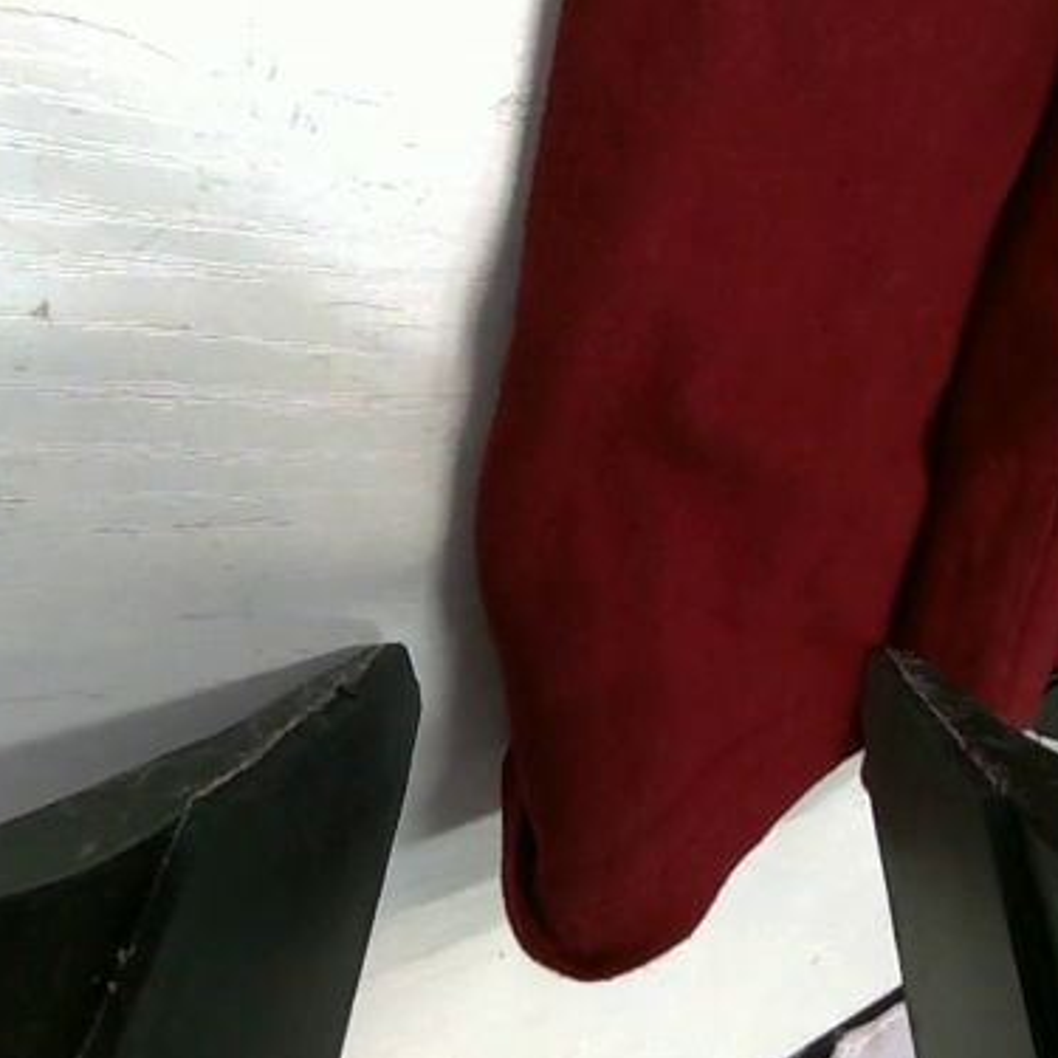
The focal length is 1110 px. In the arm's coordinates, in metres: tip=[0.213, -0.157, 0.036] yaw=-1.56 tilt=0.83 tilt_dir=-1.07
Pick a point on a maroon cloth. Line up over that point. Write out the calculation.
Maroon cloth: at (926, 148)
Spot straight below the gripper: (566, 630)
Gap right in the picture ≈ 0.081 m
Gap up in the picture ≈ 0.055 m
Picture right, in the arm's axes = (cos(yaw), sin(yaw)) = (cos(-1.56), sin(-1.56)) = (0.011, -1.000)
Picture up, in the arm's axes = (-sin(yaw), cos(yaw)) = (1.000, 0.011)
Move = gap right · picture right + gap up · picture up = 0.081 · (0.011, -1.000) + 0.055 · (1.000, 0.011) = (0.056, -0.080) m
Goal = tip + move = (0.213, -0.157) + (0.056, -0.080) = (0.269, -0.237) m
Distance to move = √(0.056² + (-0.080)²) = 0.098 m
Lined up already (within 0.02 m)? 0.098 ≥ 0.02, so no
